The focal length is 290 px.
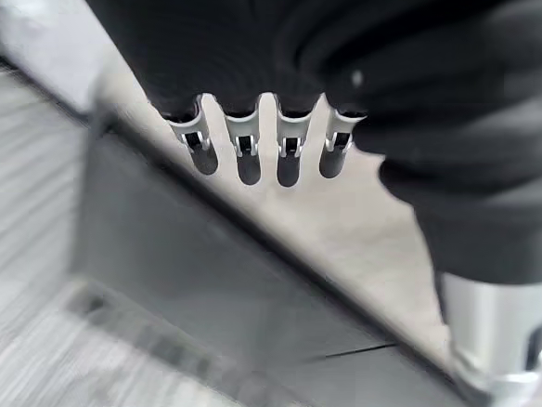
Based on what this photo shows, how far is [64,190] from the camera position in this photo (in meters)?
0.707

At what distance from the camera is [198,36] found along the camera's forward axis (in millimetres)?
67

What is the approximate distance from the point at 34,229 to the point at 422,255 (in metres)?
0.753

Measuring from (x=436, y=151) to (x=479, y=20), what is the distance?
2.7 cm

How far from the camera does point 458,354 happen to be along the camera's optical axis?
0.124 meters

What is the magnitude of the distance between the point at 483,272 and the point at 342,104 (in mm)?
72

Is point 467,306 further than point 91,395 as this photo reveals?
No

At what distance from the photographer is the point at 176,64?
0.077 m

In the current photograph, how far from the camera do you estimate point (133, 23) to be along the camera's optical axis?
0.217ft

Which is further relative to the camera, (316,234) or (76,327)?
(76,327)

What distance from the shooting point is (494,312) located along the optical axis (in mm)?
100

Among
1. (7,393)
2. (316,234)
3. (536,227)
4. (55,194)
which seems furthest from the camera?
(55,194)

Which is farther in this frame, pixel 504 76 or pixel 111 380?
pixel 111 380

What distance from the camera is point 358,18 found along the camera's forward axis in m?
0.054

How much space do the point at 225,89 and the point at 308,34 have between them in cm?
3.1

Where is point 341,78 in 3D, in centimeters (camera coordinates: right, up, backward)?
(1.6, 2.8, -6.6)

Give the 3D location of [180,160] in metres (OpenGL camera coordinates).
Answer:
(-0.099, 0.047, -0.321)

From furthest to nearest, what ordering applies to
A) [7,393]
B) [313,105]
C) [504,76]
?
[7,393] > [313,105] > [504,76]

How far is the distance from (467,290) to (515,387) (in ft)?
0.216

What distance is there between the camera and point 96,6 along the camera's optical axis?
0.067 m

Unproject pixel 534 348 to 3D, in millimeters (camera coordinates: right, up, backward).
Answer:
(97, -54, -102)

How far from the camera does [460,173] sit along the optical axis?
7.5 cm
